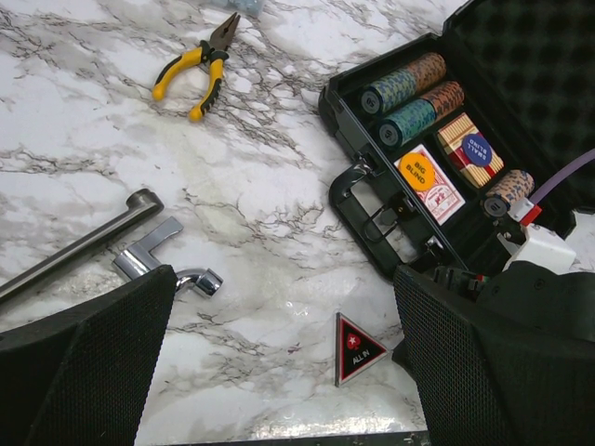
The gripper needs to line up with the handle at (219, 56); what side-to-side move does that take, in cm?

Left: 8.2cm.

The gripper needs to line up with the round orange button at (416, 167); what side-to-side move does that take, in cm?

Right: 14.3cm.

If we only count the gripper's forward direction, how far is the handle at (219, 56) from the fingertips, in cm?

31.9cm.

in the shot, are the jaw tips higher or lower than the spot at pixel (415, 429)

Higher.

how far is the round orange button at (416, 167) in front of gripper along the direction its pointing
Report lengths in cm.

24.7cm.

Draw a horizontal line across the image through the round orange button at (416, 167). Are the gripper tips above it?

No.

